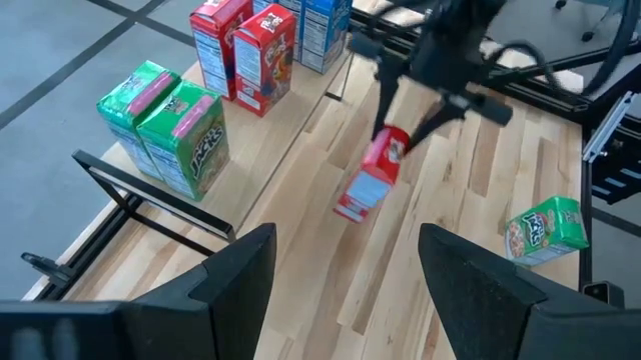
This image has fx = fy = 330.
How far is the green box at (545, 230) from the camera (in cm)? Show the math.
True span ≈ 12.5 cm
Opposite edges: (506, 245), (581, 218)
Span in the image = √((581 - 506)² + (245 - 218)²) = 80 px
Depth = focal length · true span / span in the image = 330 · 12.5 / 80 = 51.6 cm
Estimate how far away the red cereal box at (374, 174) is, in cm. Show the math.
True span ≈ 3.9 cm
Opposite edges: (361, 166), (393, 185)
Span in the image = √((393 - 361)² + (185 - 166)²) = 37 px
Depth = focal length · true span / span in the image = 330 · 3.9 / 37 = 34.8 cm
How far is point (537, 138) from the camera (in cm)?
71.2
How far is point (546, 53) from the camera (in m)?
2.265
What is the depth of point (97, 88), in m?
1.652
